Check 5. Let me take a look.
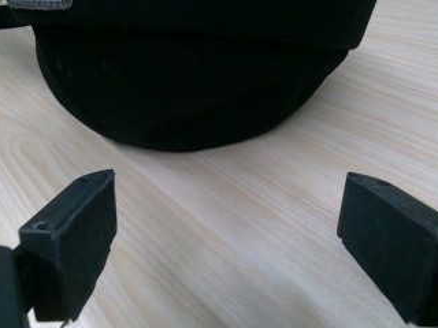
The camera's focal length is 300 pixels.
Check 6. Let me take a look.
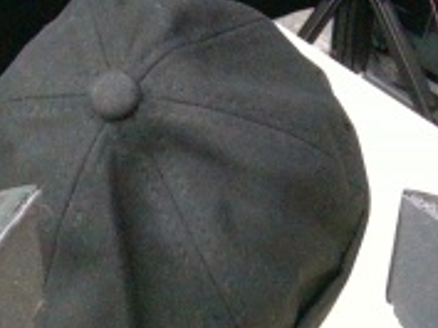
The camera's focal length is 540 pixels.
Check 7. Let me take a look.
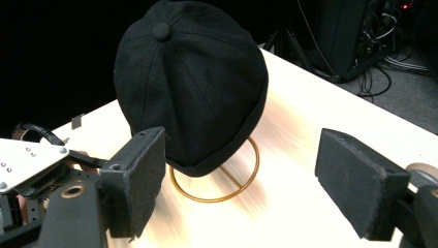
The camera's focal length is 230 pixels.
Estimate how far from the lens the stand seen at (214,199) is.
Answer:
roughly 34.5 centimetres
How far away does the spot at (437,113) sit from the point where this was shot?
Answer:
roughly 117.0 centimetres
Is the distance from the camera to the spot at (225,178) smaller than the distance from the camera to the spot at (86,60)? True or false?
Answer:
true
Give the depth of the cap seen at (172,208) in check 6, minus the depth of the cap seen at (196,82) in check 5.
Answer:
4.8 centimetres
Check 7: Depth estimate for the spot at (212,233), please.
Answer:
roughly 31.4 centimetres
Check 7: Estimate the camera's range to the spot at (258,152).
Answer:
roughly 39.3 centimetres
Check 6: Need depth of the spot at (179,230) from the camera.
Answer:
roughly 17.6 centimetres
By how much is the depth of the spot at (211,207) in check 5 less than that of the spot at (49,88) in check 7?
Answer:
87.4 centimetres
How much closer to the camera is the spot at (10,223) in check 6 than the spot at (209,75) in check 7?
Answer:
12.2 centimetres
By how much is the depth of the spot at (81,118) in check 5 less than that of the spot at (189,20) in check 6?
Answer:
4.6 centimetres
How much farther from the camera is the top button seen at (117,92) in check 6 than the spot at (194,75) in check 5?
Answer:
4.1 centimetres
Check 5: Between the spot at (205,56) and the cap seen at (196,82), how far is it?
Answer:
roughly 1.2 centimetres
